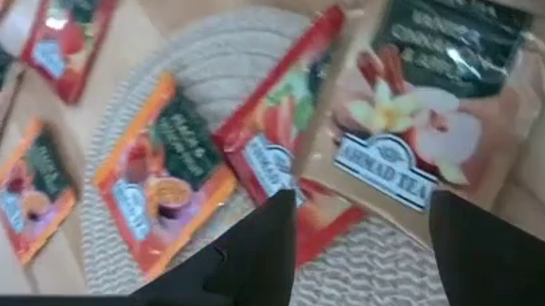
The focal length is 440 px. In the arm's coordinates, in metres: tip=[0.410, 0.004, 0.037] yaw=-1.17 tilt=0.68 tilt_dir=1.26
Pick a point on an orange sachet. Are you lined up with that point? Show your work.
Orange sachet: pixel (160, 176)
Where the gripper would land if lowered straight down: (411, 193)
Error right in the image ≈ -0.118 m
Error up in the image ≈ 0.002 m
Image right, in the arm's axes = (cos(yaw), sin(yaw)) = (cos(-1.17), sin(-1.17)) = (0.390, -0.921)
Image up, in the arm's axes = (-sin(yaw), cos(yaw)) = (0.921, 0.390)
Move = error right * image right + error up * image up = -0.118 * (0.390, -0.921) + 0.002 * (0.921, 0.390) = (-0.044, 0.109) m
Target = tip + move = (0.410, 0.004) + (-0.044, 0.109) = (0.366, 0.113) m
Distance to move = sqrt((-0.044)^2 + 0.109^2) = 0.118 m
Lined up (within 0.02 m)? 0.118 >= 0.02, so no
